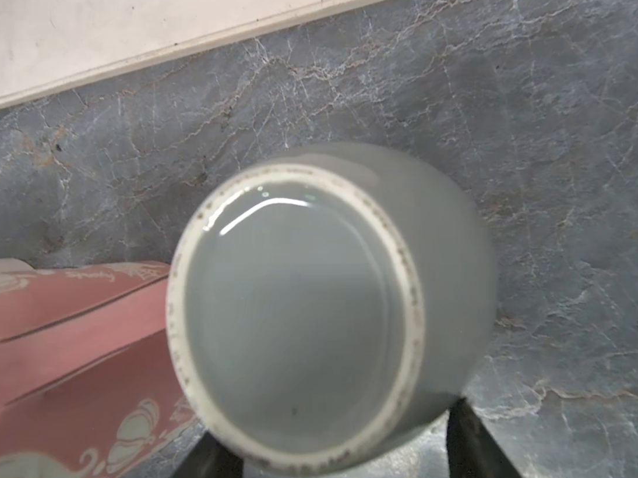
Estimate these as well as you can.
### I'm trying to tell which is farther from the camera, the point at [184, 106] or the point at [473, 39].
The point at [184, 106]

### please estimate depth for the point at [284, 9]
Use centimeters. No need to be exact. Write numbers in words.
Eighteen centimetres

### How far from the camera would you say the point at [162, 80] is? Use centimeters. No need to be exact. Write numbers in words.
Twenty-one centimetres

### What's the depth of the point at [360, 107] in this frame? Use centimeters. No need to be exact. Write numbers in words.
Seventeen centimetres

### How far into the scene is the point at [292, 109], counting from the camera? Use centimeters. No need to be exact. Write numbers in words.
Eighteen centimetres

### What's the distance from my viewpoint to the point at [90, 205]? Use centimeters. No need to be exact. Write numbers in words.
Twenty-three centimetres

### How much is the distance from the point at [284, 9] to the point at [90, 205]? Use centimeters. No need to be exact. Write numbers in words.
Fifteen centimetres

